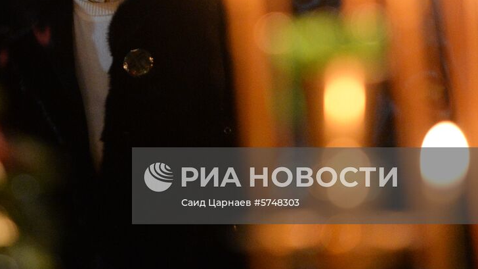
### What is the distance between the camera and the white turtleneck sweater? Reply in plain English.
The white turtleneck sweater is at a depth of 1.81 m.

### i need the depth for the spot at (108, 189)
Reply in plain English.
From the lens, the spot at (108, 189) is about 1.80 m away.

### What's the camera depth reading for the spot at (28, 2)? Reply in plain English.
Relative to the camera, the spot at (28, 2) sits at a depth of 1.84 m.

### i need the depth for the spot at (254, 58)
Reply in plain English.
The spot at (254, 58) appears at a camera distance of 1.84 m.

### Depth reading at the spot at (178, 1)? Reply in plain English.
The camera is separated from the spot at (178, 1) by 1.78 m.

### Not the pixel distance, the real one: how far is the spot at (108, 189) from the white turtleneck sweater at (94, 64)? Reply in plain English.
The distance separating the spot at (108, 189) and the white turtleneck sweater at (94, 64) is roughly 0.15 m.

